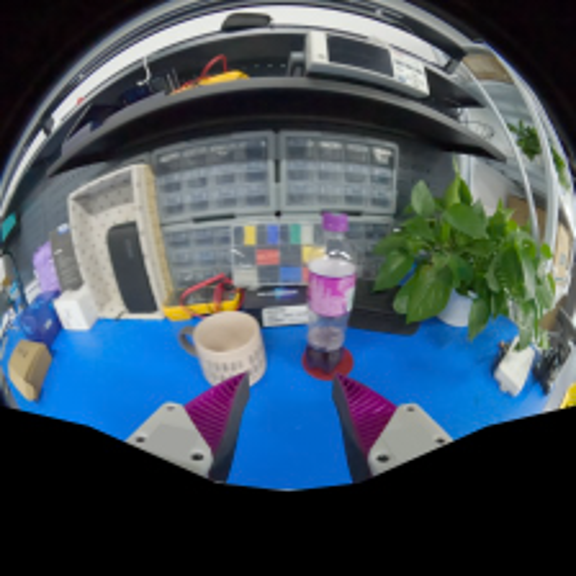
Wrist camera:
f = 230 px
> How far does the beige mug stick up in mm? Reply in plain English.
The beige mug stands 90 millimetres high.
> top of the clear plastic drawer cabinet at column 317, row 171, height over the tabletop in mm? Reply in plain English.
Measured up from the tabletop, the highest point of the clear plastic drawer cabinet at column 317, row 171 is at 366 millimetres.
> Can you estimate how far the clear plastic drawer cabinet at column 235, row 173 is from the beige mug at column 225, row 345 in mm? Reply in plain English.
The vector from the beige mug at column 225, row 345 to the clear plastic drawer cabinet at column 235, row 173 has a length of 339 millimetres.
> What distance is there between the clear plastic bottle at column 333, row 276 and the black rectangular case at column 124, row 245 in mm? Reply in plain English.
Going straight from the clear plastic bottle at column 333, row 276 to the black rectangular case at column 124, row 245 covers 417 millimetres.
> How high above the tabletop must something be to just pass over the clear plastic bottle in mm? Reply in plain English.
Measured up from the tabletop, the highest point of the clear plastic bottle is at 235 millimetres.
